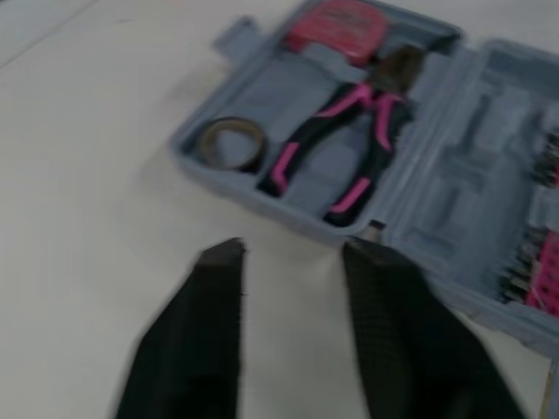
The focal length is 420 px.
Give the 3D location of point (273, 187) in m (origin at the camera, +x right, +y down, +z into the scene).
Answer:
(-0.003, -0.012, 0.231)

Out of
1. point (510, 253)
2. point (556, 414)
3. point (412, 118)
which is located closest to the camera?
point (556, 414)

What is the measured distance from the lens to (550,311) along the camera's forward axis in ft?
0.627

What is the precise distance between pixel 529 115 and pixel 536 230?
8.9cm

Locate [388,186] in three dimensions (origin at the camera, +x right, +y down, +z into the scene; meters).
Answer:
(0.058, -0.012, 0.231)

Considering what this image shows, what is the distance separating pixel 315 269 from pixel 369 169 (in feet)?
0.207

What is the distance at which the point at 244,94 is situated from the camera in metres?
0.282

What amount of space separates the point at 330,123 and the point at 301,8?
0.122m

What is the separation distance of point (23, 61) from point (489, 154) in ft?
1.150

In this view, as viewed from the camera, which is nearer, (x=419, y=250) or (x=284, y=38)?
(x=419, y=250)

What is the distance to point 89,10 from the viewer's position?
0.372 meters

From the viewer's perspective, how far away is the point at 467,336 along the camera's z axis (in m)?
0.067

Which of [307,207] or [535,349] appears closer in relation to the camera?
[535,349]

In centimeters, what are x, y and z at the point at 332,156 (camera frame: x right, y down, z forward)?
(3.1, -3.1, 25.4)

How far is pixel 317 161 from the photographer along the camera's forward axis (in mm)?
251

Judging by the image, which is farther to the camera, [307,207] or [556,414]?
[307,207]

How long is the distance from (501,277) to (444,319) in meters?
0.166

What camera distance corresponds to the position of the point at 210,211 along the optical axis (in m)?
0.240

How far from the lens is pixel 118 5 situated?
37.7cm

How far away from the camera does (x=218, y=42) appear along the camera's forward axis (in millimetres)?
278

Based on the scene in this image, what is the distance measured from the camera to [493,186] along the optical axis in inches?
9.53

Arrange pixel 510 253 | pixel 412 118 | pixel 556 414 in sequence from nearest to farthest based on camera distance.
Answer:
pixel 556 414, pixel 510 253, pixel 412 118

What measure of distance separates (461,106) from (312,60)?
0.339 ft
